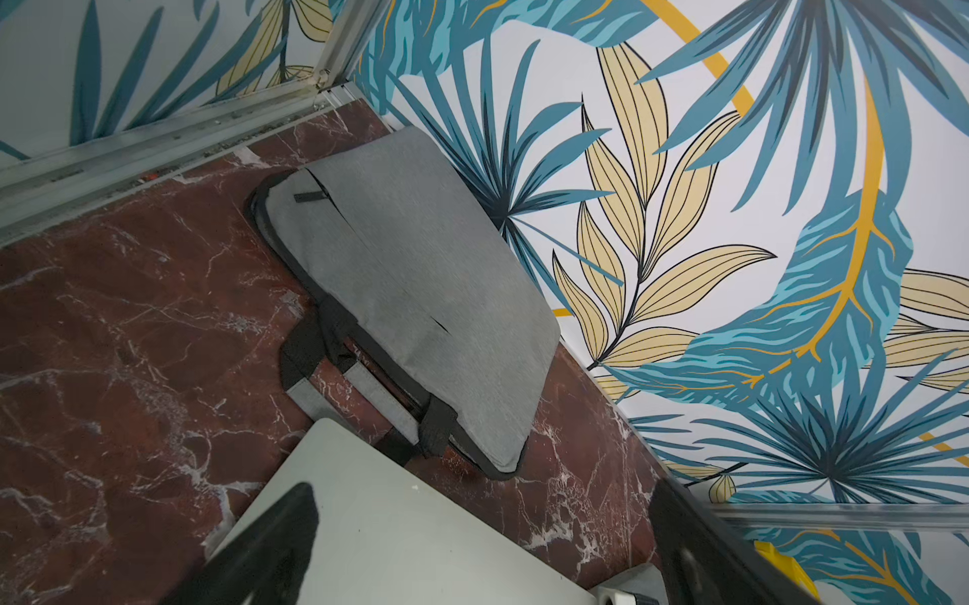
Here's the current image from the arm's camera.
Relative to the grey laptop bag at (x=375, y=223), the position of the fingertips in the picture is lower.
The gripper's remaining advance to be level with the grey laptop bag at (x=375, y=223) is 0.324 meters.
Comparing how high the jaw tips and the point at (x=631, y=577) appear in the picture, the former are higher.
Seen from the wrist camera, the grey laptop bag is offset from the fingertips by 0.124 meters left.
